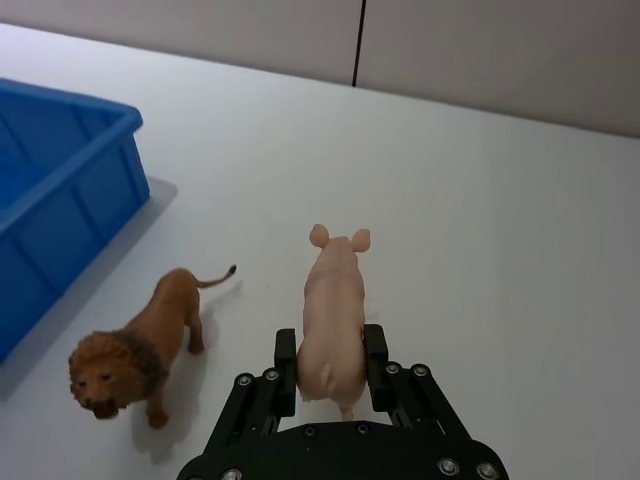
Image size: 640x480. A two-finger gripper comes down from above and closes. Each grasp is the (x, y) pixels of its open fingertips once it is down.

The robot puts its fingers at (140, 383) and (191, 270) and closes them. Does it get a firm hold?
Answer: No

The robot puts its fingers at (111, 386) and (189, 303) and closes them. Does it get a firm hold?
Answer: No

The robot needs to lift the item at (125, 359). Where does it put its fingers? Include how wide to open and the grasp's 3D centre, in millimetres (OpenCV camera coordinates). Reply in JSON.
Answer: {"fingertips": [[106, 327], [202, 355]], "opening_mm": 50, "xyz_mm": [-78, 48, 185]}

